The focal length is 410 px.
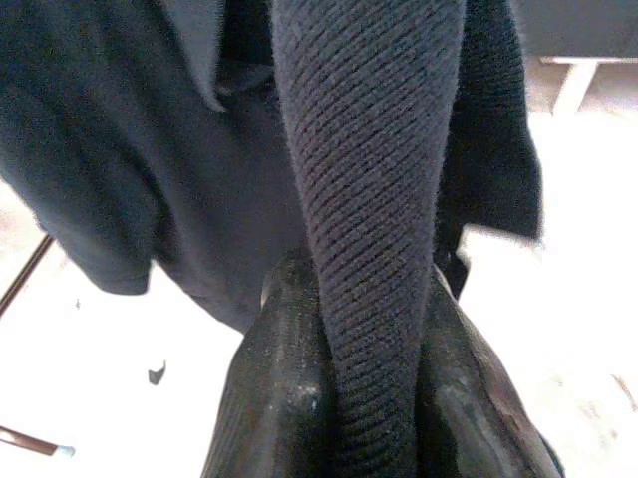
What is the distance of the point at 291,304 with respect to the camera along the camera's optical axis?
0.066m

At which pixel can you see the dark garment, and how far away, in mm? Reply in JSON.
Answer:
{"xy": [370, 149], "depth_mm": 55}

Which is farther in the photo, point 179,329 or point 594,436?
point 179,329

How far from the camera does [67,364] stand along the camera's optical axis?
832 mm

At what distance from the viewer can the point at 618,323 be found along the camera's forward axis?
0.760 meters

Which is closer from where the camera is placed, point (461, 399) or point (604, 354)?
point (461, 399)

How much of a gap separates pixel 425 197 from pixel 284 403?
0.111ft

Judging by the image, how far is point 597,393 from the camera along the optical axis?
69.2cm

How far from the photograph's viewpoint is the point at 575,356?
2.406 ft

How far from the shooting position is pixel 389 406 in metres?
0.056

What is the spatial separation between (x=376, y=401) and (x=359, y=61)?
0.046m

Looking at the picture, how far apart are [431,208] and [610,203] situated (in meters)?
1.059

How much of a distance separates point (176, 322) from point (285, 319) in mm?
864

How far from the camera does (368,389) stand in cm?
5.6

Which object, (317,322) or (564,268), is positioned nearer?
(317,322)

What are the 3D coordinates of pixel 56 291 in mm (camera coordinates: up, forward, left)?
(-125, 940, 620)

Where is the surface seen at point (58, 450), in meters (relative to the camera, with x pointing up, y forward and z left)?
(-0.386, 0.733, 0.479)

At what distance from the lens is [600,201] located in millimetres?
912
